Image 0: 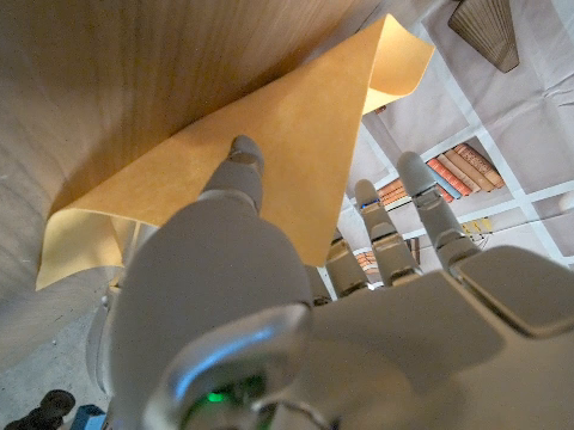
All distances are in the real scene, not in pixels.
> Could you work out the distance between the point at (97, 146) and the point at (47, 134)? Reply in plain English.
2.6 cm or so.
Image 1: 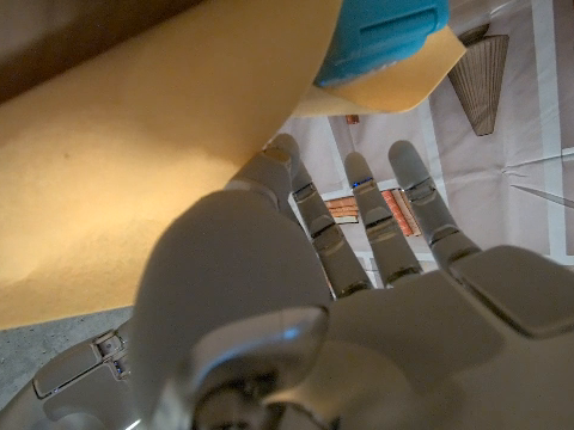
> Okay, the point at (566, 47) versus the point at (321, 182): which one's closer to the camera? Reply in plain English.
It looks like the point at (566, 47) is nearer.
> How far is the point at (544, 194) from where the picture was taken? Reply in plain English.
Around 36.8 cm.
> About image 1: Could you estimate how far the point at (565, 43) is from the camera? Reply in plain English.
About 30.4 cm from the camera.
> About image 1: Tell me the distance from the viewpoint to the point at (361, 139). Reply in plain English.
Approximately 52.4 cm.
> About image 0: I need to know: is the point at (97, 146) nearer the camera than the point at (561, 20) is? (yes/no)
yes
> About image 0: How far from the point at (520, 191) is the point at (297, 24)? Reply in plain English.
I get 52.7 cm.
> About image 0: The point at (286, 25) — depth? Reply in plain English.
Estimated at 15.2 cm.
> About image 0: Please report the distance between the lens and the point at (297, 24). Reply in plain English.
16.0 cm.
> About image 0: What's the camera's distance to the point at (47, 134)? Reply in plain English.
It's roughly 9.8 cm from the lens.
